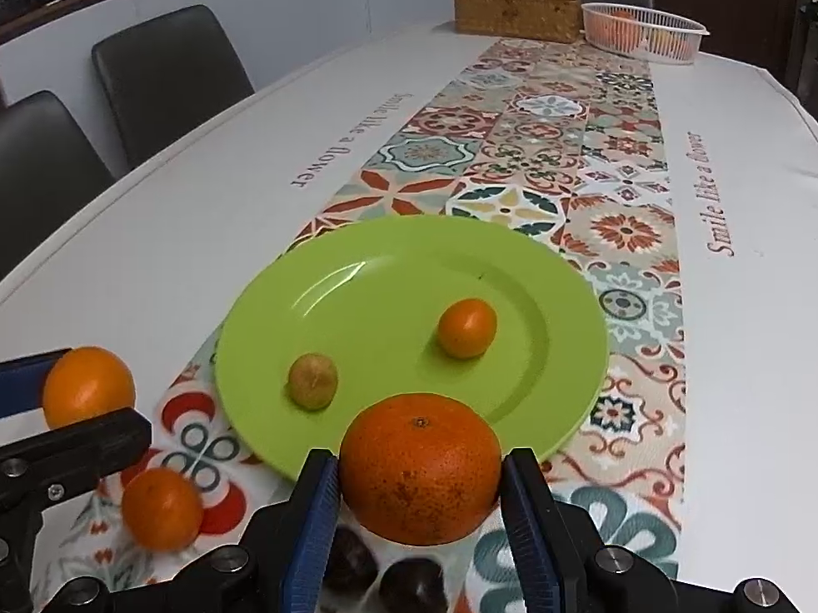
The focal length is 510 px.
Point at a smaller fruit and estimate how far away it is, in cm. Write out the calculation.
Position in the image: (314, 381)
Opposite edges: (307, 412), (317, 353)
Span in the image = sqrt((317 - 307)^2 + (412 - 353)^2) = 60 px
Physical span: about 3.1 cm
Depth = focal length * physical span / span in the image = 510 * 3.1 / 60 = 26.4 cm
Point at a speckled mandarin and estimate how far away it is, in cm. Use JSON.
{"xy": [420, 468], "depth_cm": 11.0}
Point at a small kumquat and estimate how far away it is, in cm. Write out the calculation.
Position in the image: (468, 326)
Opposite edges: (466, 298), (466, 361)
Span in the image = 361 - 298 = 63 px
Physical span: about 3.3 cm
Depth = focal length * physical span / span in the image = 510 * 3.3 / 63 = 26.7 cm
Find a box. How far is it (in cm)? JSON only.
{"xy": [516, 10], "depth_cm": 87.9}
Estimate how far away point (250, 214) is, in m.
0.431
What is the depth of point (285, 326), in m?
0.304
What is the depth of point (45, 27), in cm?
69.1
